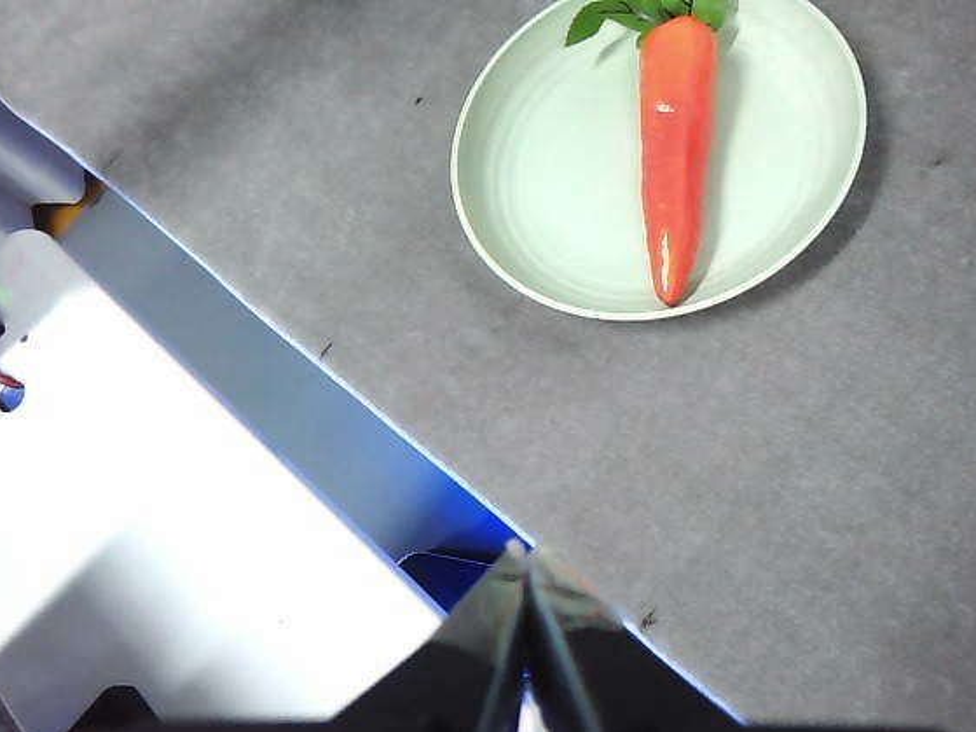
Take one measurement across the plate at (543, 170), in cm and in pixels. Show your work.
Actual span ≈ 19.5 cm
Edges: (453, 159), (859, 159)
Apparent span = 859 - 453 = 406 px
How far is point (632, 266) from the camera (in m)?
0.38
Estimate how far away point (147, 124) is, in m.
0.51
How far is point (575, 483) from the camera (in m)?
0.36
